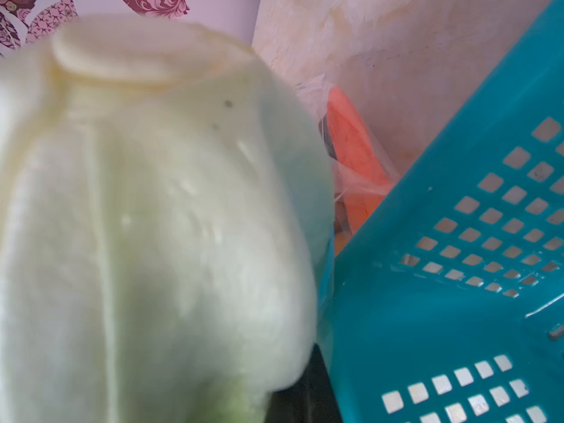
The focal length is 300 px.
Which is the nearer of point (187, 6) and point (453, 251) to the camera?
point (453, 251)

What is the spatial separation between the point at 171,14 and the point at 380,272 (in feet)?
2.205

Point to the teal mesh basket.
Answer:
[533, 261]

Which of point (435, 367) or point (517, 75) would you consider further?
point (435, 367)

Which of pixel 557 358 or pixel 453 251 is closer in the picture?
pixel 453 251

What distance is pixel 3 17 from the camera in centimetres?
50.0

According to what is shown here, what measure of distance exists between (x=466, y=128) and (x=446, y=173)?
0.015 meters

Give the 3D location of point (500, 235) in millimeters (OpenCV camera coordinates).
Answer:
(88, 9, 115)

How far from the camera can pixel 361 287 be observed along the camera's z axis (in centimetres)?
13.0

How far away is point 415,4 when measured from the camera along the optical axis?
0.789 ft

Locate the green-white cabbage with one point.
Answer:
(126, 237)

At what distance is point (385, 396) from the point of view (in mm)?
124

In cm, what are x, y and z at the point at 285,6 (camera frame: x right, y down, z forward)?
(0.6, -32.4, 48.2)

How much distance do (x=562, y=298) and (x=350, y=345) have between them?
0.108 meters

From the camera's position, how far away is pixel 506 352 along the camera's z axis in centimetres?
14.8

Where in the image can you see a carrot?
(352, 145)

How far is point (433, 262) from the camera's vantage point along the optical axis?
0.124 metres

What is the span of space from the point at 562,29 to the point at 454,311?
11.7 centimetres

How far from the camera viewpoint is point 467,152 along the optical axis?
0.089 meters

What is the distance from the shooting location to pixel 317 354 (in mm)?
90
